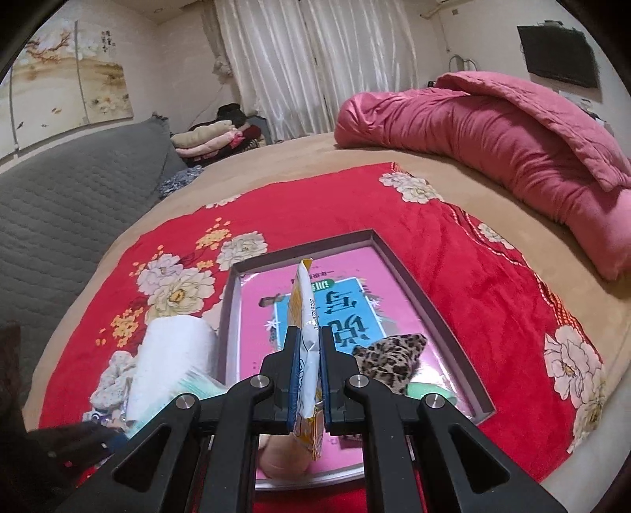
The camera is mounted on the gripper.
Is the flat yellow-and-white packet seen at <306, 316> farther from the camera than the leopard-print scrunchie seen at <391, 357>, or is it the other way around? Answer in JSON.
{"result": "leopard-print scrunchie"}
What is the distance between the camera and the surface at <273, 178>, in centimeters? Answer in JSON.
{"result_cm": 83.7}
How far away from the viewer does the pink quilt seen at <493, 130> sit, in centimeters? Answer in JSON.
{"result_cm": 40.7}
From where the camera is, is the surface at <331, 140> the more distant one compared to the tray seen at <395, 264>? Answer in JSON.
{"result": true}
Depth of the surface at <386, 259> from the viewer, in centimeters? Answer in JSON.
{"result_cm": 33.5}
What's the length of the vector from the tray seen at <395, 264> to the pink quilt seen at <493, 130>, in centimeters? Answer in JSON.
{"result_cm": 50.0}
